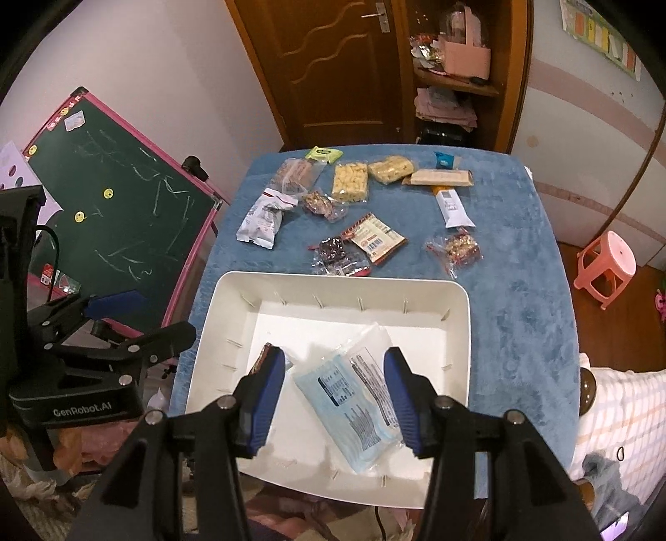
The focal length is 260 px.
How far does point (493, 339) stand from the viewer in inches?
11.77

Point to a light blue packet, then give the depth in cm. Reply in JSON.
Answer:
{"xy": [345, 399], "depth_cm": 28.4}

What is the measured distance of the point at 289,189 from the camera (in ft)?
1.52

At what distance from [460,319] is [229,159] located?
134.6 cm

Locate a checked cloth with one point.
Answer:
(615, 416)

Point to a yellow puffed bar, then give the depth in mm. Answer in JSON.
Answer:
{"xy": [351, 182], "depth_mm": 439}

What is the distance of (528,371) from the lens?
0.27m

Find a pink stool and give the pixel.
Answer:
[607, 266]

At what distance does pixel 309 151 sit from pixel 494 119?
0.72 m

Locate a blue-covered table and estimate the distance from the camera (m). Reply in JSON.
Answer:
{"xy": [520, 325], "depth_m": 0.296}

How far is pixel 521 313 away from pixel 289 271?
37.4 centimetres

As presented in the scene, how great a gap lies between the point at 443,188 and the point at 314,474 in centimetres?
48.9

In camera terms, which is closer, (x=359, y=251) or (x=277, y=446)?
(x=277, y=446)

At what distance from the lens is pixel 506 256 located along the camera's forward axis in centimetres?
34.5

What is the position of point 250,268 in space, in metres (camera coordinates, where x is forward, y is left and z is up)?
(0.434, 0.147, 0.032)

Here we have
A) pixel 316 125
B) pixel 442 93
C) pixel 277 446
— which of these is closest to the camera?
pixel 277 446

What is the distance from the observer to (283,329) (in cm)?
37.1

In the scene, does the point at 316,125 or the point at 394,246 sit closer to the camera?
the point at 394,246

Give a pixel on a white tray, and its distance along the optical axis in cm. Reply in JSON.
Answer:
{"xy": [233, 291], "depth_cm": 35.1}

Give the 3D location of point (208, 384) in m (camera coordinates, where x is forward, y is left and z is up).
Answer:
(0.298, 0.169, -0.132)

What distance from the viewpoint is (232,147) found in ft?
3.79

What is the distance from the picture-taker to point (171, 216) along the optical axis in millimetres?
622

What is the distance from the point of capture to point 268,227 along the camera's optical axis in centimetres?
42.8
